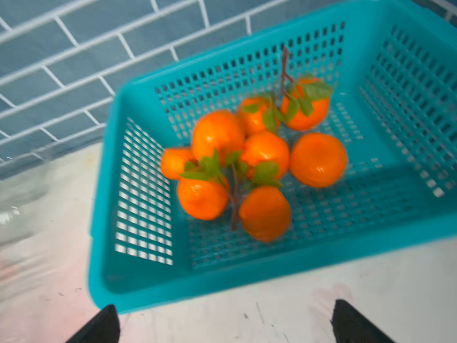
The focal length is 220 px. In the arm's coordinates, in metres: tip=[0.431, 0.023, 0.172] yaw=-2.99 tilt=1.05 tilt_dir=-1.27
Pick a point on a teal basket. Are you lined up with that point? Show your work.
Teal basket: at (424, 116)
Going straight down, the gripper lands at: (258, 326)
Offset right in the picture ≈ 0.203 m
Offset up in the picture ≈ 0.181 m
Picture right, in the arm's axes = (cos(yaw), sin(yaw)) = (cos(-2.99), sin(-2.99)) = (-0.989, -0.151)
Picture up, in the arm's axes = (-sin(yaw), cos(yaw)) = (0.151, -0.989)
Move = offset right * picture right + offset up * picture up = 0.203 * (-0.989, -0.151) + 0.181 * (0.151, -0.989) = (-0.173, -0.210) m
Goal = tip + move = (0.431, 0.023) + (-0.173, -0.210) = (0.258, -0.187) m
Length of the move = sqrt((-0.173)^2 + (-0.210)^2) = 0.272 m
Lined up (within 0.02 m)? 0.272 >= 0.02, so no
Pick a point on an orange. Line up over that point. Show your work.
Orange: at (317, 163)
Going straight down, the gripper lands at: (258, 326)
Offset right in the picture ≈ 0.085 m
Offset up in the picture ≈ 0.144 m
Picture right, in the arm's axes = (cos(yaw), sin(yaw)) = (cos(-2.99), sin(-2.99)) = (-0.989, -0.151)
Picture up, in the arm's axes = (-sin(yaw), cos(yaw)) = (0.151, -0.989)
Move = offset right * picture right + offset up * picture up = 0.085 * (-0.989, -0.151) + 0.144 * (0.151, -0.989) = (-0.062, -0.155) m
Goal = tip + move = (0.431, 0.023) + (-0.062, -0.155) = (0.369, -0.132) m
Length of the move = sqrt((-0.062)^2 + (-0.155)^2) = 0.167 m
Lined up before moving (within 0.02 m)? 0.167 >= 0.02, so no
